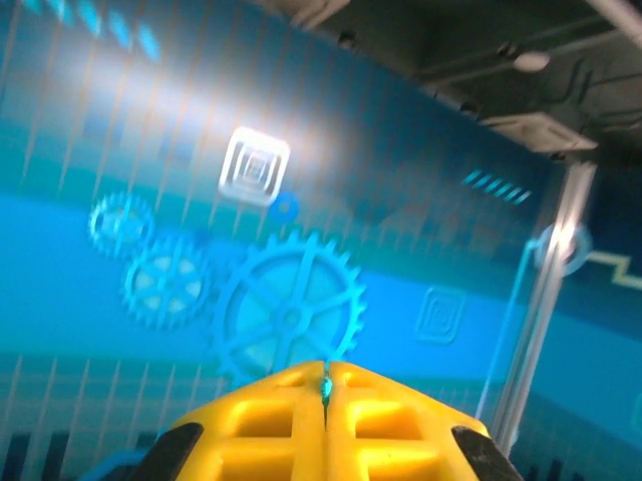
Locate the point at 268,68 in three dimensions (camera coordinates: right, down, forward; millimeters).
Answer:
(-76, -249, 564)

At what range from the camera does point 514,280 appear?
881 mm

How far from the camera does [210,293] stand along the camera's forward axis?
22.85 inches

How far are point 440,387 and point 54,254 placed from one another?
74.8cm

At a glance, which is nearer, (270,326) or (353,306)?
(270,326)

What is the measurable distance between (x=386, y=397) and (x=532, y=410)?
1006mm

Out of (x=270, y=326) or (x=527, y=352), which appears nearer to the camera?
(x=270, y=326)

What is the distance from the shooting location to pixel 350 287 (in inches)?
27.16

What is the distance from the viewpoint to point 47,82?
45.3 cm

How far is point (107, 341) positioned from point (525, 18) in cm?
309.7

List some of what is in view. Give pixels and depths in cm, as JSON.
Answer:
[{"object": "back wall", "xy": [291, 316], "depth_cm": 64.7}]

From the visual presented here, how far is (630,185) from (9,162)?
3.476ft

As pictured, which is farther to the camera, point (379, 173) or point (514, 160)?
point (514, 160)

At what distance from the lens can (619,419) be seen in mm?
741

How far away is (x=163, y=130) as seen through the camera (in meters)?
0.516

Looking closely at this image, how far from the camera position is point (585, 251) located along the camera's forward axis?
0.848 meters

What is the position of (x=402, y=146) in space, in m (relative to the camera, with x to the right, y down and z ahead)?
(0.145, -0.165, 0.691)

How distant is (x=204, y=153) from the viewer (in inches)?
21.42
